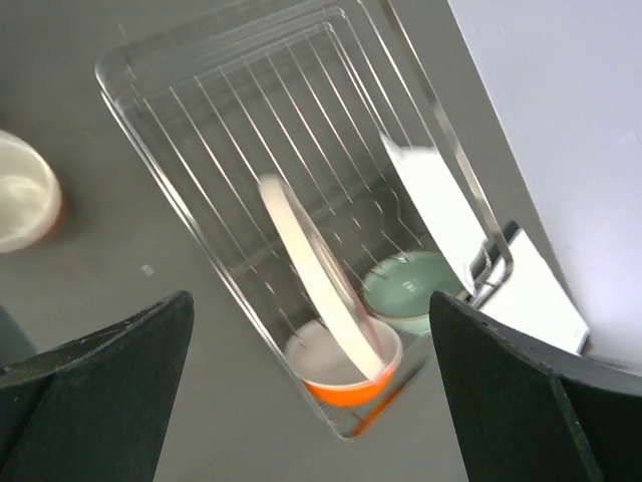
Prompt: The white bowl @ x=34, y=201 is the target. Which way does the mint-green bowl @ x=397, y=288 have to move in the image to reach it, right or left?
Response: Left.

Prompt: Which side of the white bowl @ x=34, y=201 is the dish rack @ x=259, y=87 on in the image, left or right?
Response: Right.

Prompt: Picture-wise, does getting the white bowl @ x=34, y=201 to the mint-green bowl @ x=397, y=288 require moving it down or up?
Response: Down.

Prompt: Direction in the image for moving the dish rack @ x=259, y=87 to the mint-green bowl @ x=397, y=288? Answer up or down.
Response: Down.

